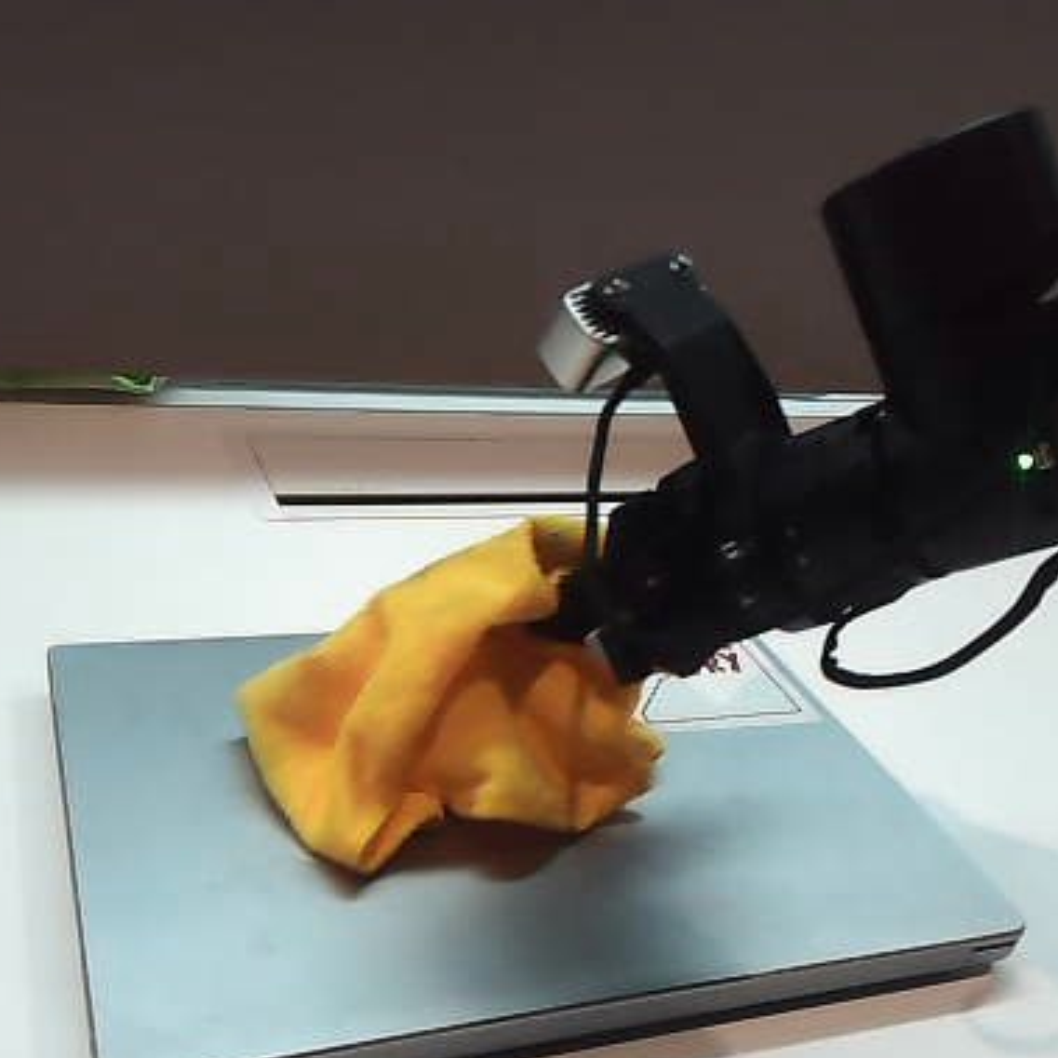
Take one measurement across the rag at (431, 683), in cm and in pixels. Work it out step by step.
Actual size ≈ 8.8 cm
Opposite edges: (394, 584), (483, 819)
Size in pixels = √((483 − 394)² + (819 − 584)²) = 251 px
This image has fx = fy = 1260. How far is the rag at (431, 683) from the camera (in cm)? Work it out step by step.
Depth = focal length × actual size ÷ size in pixels = 1260 × 8.8 ÷ 251 = 44.2 cm
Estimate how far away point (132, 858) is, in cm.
41.3
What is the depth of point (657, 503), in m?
0.408
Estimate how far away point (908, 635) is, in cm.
68.0
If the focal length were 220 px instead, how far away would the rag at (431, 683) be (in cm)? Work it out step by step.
Depth = focal length × actual size ÷ size in pixels = 220 × 8.8 ÷ 251 = 7.7 cm
